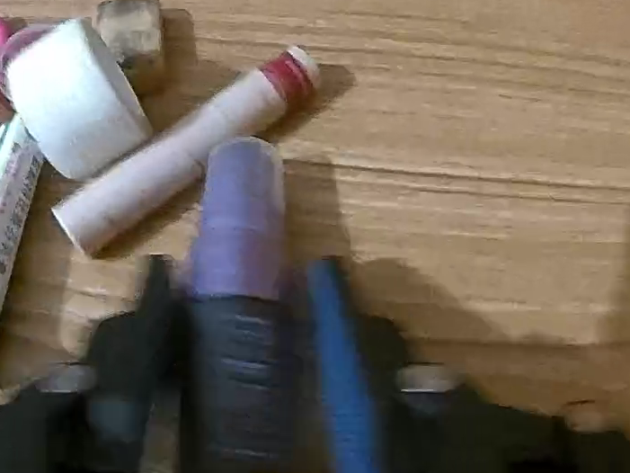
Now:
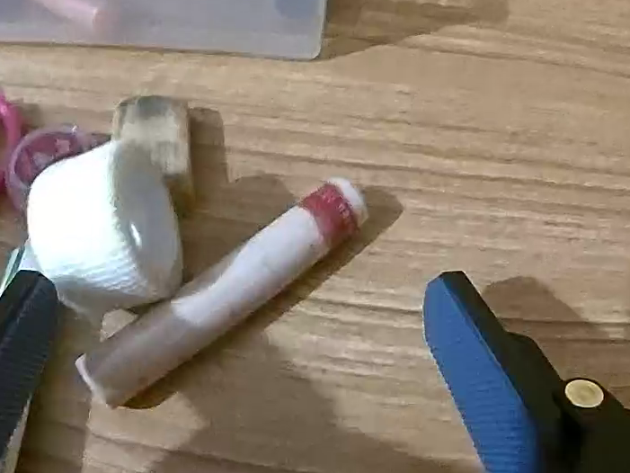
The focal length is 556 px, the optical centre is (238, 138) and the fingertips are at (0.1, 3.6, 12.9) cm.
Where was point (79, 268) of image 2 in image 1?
[58, 128]
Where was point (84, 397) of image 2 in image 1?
[65, 252]
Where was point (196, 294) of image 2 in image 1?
[161, 146]
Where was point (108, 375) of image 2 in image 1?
[81, 216]
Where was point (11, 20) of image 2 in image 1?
out of view
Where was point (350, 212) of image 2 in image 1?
[305, 75]
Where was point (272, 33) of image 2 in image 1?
out of view
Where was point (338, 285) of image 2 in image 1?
[299, 146]
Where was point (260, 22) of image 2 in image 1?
out of view
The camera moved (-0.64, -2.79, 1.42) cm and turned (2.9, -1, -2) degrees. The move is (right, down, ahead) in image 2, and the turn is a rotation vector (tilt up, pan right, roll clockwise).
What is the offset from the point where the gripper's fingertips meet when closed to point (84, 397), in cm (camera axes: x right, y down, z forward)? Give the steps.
In image 1: (65, 252)
Lens distortion: too large to triangulate
Depth by eye: about 12.5 cm
Right of the camera: about -3.8 cm
Down from the camera: about 6.5 cm
Offset = (right, down, depth) - fingertips = (-3.8, 6.5, 12.5) - (0.1, 3.6, 12.9) = (-3.9, 2.9, -0.4) cm
Is that point where the fingertips would close? no
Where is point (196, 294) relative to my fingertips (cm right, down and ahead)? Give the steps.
In image 1: (161, 146)
Lens distortion: small
Without the rotation = (161, 146) rotated by (-2.9, 1, 2) degrees = (170, 172)
Parallax in y = 172 - 294 = -122 px
Pixels from centre = 172 - 138 = 34 px
Depth = (focal length * move down - pixels from centre * move ahead) / parallax = (556 * (-2.79) - 34 * 1.42) / (-122) = (-1551.24 - 48.28) / (-122) = -1599.52 / (-122) = 13.1 cm
Right of the camera = (x - centre x) * depth / focal length = (196 - 238) * 13.1 / 556 = -1.0 cm
Down from the camera = (y - centre y) * depth / focal length = (294 - 138) * 13.1 / 556 = 3.7 cm
Offset = (right, down, depth) - fingertips = (-1.0, 3.7, 13.1) - (0.1, 3.6, 12.9) = (-1.1, 0.1, 0.2) cm
Is that point where the fingertips would close? yes
